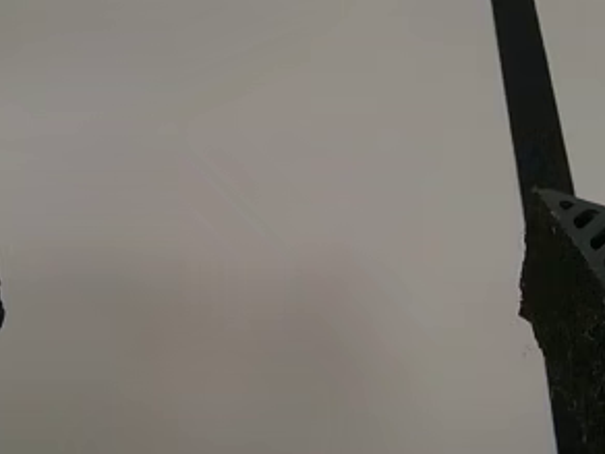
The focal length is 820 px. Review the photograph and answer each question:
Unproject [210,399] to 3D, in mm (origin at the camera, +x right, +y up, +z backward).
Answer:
(-35, -65, -308)

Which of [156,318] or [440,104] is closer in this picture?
[156,318]

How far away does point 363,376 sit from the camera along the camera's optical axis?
1.027 feet

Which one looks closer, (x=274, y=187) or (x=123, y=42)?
(x=274, y=187)

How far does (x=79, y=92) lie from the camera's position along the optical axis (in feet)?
1.35

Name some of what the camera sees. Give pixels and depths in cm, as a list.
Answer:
- long black strip (521, 44): 43.4 cm

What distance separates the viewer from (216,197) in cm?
36.9

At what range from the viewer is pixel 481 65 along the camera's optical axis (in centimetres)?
42.3

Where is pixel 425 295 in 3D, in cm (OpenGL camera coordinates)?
(5.1, -2.8, -33.6)

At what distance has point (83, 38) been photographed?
0.44 m

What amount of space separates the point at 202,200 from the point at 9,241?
8.5 cm

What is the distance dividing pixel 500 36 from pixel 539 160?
0.09 m

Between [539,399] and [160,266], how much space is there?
16.2 centimetres

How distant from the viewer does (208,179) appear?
1.233 feet

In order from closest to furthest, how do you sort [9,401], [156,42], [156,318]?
[9,401], [156,318], [156,42]

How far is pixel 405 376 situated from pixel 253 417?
6.0cm

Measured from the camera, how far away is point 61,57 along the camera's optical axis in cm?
42.9

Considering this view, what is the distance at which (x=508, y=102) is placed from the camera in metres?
0.41
